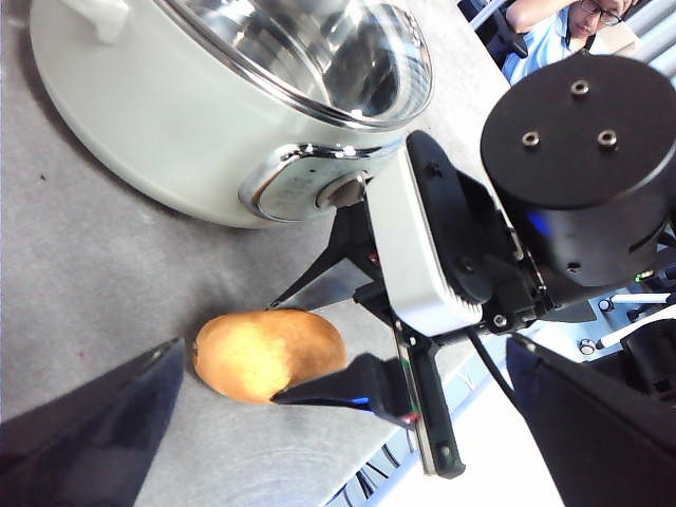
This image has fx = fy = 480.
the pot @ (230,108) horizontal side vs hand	Left
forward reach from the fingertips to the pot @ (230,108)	13.9 centimeters
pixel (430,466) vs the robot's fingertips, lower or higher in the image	Lower
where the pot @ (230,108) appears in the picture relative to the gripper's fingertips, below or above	Above
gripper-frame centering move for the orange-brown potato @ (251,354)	Left: 5.0 centimeters / down: 6.7 centimeters
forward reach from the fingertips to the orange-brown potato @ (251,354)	10.5 centimeters
